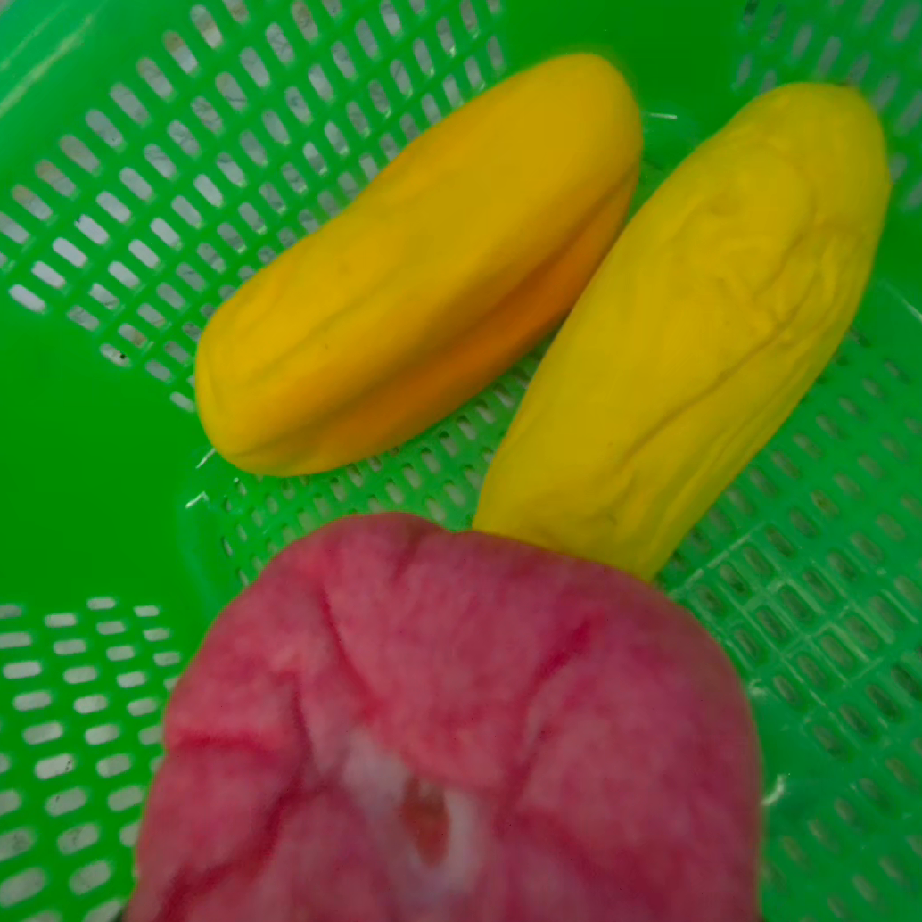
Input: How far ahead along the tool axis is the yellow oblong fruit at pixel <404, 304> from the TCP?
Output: Approximately 6.8cm.
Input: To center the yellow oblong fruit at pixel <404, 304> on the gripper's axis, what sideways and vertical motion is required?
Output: Left by 0.2cm, then up by 5.9cm.
